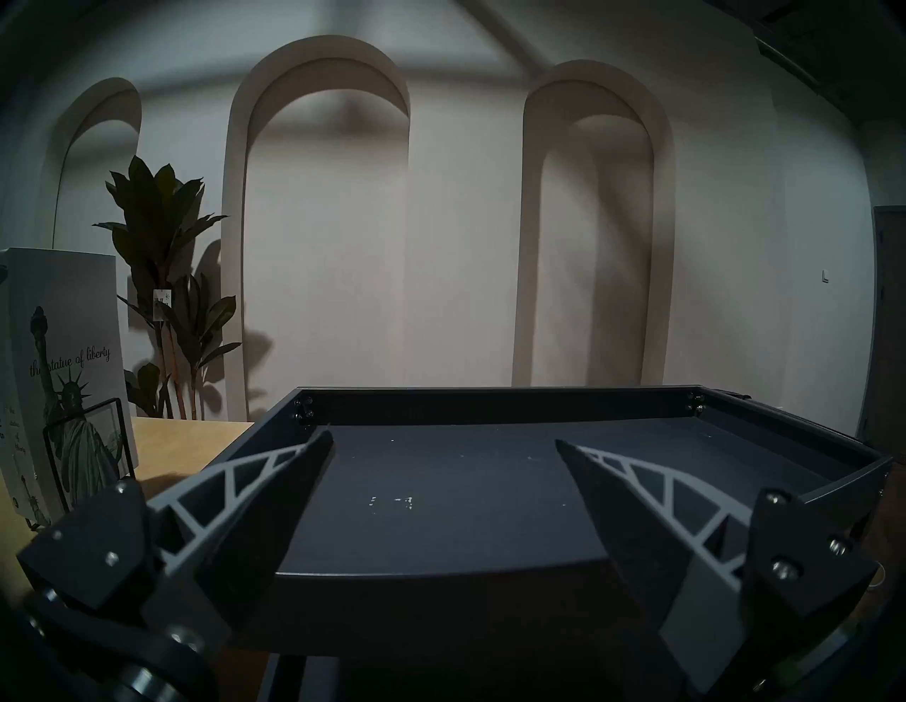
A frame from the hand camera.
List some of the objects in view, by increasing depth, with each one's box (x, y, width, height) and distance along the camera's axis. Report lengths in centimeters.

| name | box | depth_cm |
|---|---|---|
| green leafy plant | [94, 156, 131, 263] | 108.2 |
| green leafy plant | [124, 362, 45, 56] | 114.3 |
| green leafy plant | [161, 273, 80, 146] | 134.7 |

